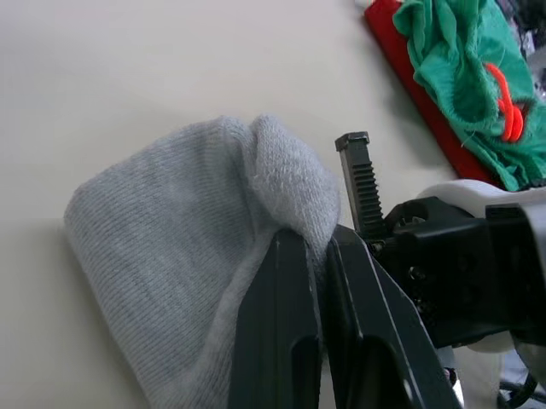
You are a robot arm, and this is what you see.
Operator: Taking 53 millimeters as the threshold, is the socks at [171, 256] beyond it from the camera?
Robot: Yep
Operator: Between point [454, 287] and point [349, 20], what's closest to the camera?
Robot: Point [454, 287]
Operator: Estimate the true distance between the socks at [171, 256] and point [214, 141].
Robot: Approx. 36 millimeters
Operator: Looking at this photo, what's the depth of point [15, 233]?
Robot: Approx. 103 millimeters
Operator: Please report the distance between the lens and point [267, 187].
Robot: Approx. 86 millimeters
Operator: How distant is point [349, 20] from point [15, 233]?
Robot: Approx. 314 millimeters
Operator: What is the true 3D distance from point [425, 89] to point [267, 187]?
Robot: Approx. 284 millimeters
